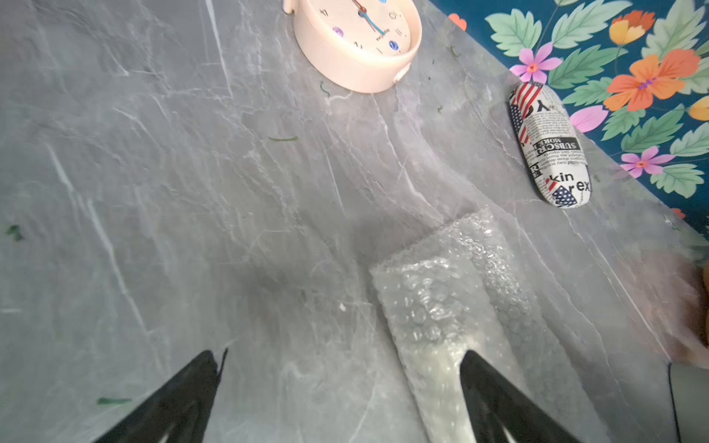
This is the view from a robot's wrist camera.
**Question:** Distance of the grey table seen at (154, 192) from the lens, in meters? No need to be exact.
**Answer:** 0.16 meters or so.

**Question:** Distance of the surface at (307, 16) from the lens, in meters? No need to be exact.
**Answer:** 0.20 meters or so.

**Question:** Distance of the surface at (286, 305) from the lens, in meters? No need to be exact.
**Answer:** 0.17 meters or so.

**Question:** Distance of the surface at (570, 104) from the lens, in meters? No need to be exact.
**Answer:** 0.39 meters or so.

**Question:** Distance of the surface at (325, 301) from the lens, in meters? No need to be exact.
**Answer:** 0.18 meters or so.

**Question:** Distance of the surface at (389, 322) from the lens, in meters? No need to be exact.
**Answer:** 0.19 meters or so.

